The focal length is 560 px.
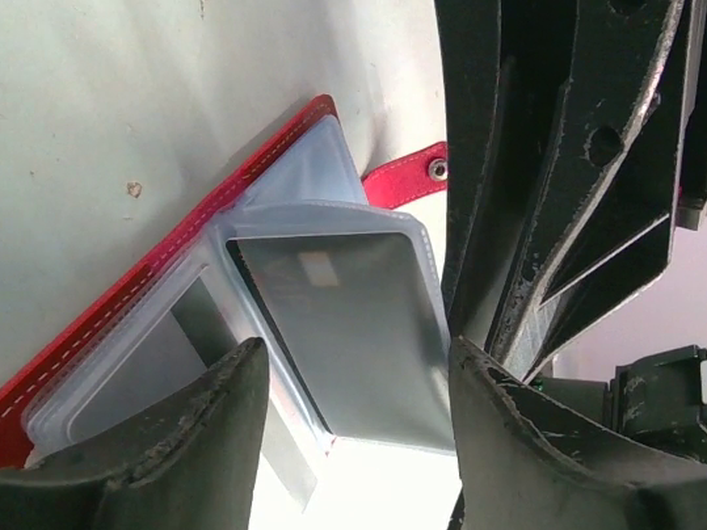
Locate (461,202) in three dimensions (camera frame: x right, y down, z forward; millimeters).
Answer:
(31, -18, 161)

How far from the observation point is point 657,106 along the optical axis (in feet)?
0.465

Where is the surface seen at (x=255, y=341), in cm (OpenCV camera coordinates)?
(-2.4, 1.9, 13.9)

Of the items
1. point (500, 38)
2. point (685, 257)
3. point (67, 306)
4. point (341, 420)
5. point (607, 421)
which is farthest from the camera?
point (685, 257)

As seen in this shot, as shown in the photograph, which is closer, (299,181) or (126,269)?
(126,269)

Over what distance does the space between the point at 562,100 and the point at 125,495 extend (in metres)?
0.127

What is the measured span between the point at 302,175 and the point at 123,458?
0.124 m

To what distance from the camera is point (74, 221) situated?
0.396 feet

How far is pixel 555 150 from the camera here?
0.141 m

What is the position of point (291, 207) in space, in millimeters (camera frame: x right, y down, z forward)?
(-15, -14, 139)

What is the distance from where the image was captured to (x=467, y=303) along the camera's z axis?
16.4 centimetres

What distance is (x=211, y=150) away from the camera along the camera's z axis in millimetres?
157

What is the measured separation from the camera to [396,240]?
0.430 feet

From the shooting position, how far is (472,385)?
0.111m

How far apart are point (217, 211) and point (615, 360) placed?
29.44 inches

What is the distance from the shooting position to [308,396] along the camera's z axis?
181 mm

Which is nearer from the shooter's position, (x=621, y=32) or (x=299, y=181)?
(x=621, y=32)

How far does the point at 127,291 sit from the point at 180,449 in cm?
6.2

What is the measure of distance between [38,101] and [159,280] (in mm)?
45

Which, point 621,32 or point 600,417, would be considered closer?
point 621,32

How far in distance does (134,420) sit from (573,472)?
0.221 feet

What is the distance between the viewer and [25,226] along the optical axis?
0.367 feet

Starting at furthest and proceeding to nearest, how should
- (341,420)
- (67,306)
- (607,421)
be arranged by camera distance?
(607,421), (341,420), (67,306)
